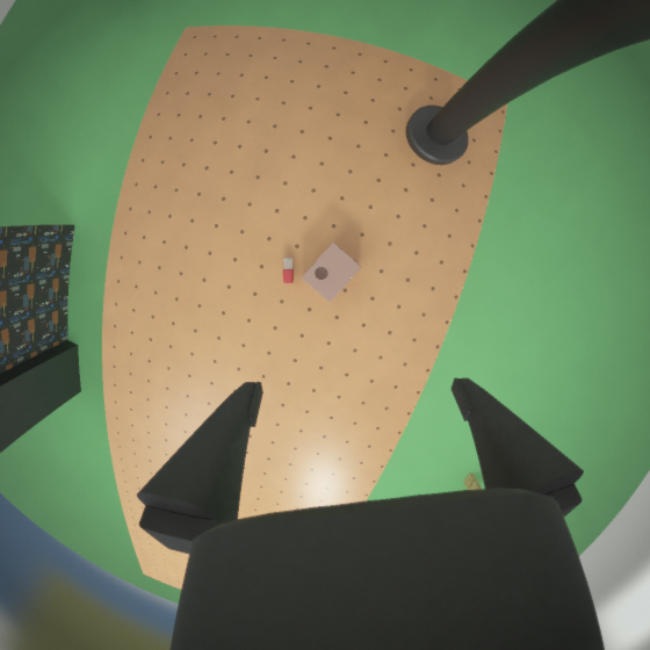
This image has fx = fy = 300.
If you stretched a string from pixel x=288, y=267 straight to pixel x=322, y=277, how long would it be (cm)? 4.8 centimeters.
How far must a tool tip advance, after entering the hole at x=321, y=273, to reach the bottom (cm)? 0.9 centimeters.
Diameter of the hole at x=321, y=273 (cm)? 1.7 centimeters.
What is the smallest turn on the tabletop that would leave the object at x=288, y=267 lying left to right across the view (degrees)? 90 degrees.
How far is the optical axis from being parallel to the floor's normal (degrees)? 15 degrees.
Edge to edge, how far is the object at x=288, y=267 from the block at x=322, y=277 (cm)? 1.2 centimeters.
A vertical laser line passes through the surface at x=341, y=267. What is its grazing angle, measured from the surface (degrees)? 90 degrees.
